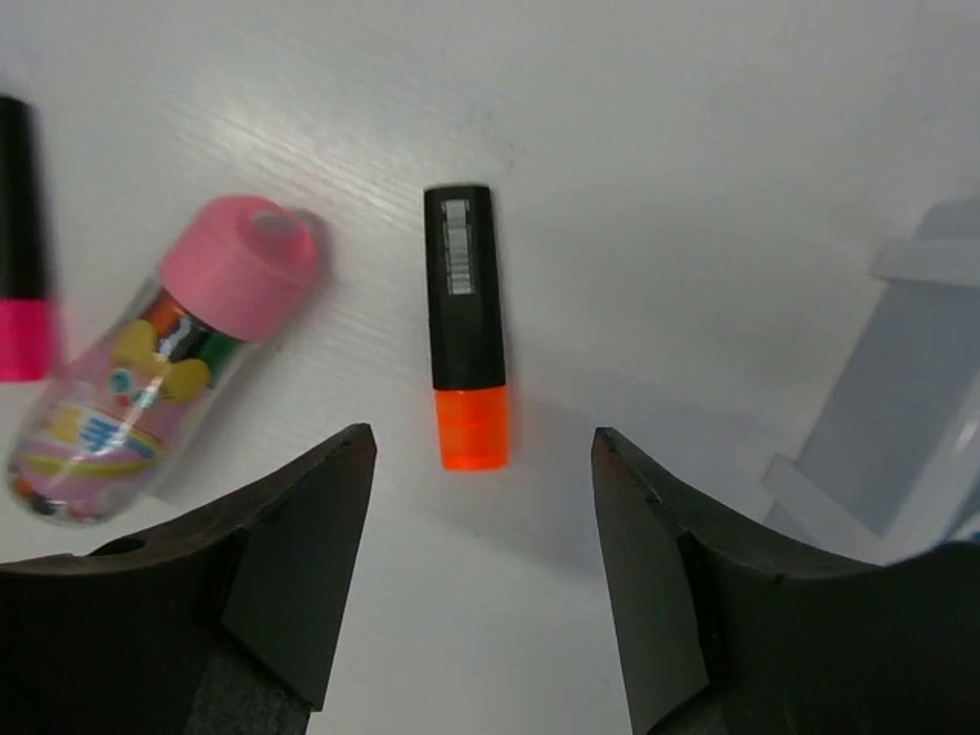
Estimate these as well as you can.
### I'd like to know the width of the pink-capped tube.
4.0 cm.

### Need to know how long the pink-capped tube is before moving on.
13.4 cm.

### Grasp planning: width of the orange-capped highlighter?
2.6 cm.

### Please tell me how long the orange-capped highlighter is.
10.6 cm.

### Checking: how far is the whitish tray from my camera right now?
18.1 cm.

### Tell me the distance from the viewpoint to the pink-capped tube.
19.8 cm.

